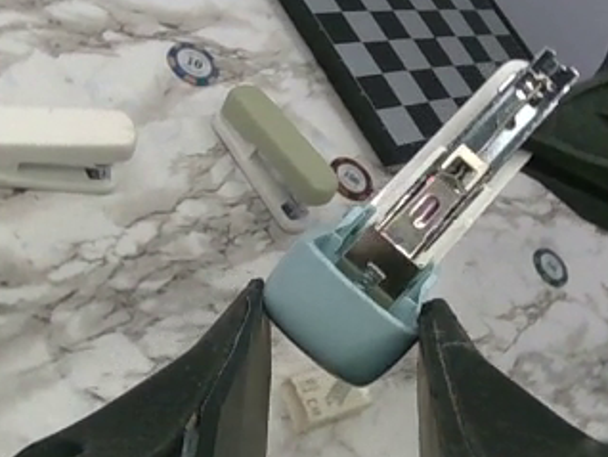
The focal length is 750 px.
The distance from the camera to the white stapler at <29, 146> is 0.415 m.
The camera sees pixel <400, 352> at a depth of 0.128 m.
From the look of it, pixel <259, 364> is 0.123 m from the camera.
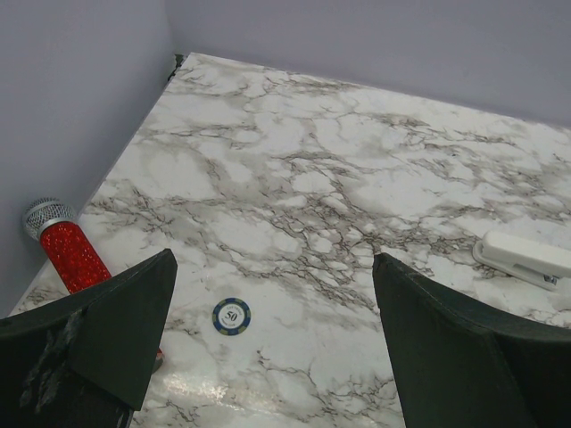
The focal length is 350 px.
The distance from the camera to pixel <16, 176> is 0.357 m.
The camera sees the red microphone at <70, 254> at a depth of 0.349 m.
From the look of it, the blue chip at <230, 316> is 0.365 m from the camera.
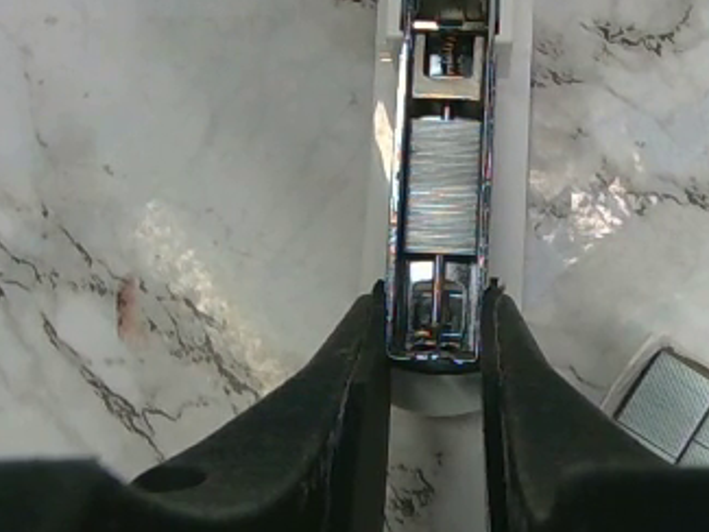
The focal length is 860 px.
The distance from the camera to the silvery ribbed block at <437, 192> is 0.140 m.
The camera sees pixel <651, 42> at a depth of 0.159 m.
From the look of it, pixel <153, 101> is 0.182 m from the camera.
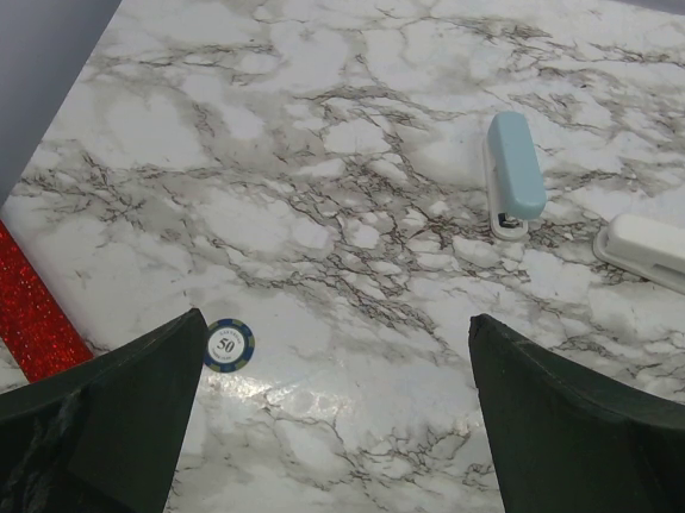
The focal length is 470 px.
The distance from the camera to the white stapler at <668, 256> is 0.337 m.
The camera sees the blue stapler at <514, 173> at a depth of 0.355 m.
From the look of it, the poker chip at <229, 344> is 0.342 m from the camera.
